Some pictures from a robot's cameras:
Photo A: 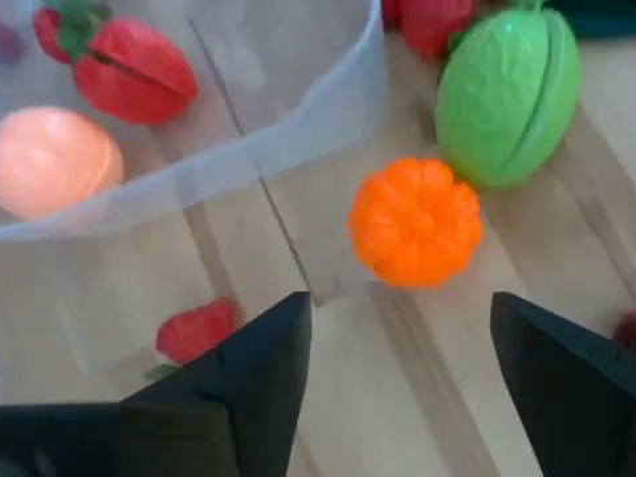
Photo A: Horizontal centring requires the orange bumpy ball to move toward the left.
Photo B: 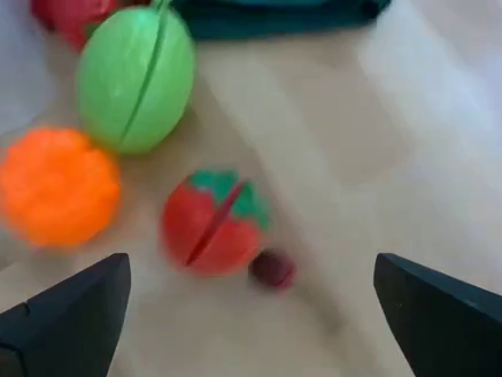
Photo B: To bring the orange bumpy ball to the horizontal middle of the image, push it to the right.
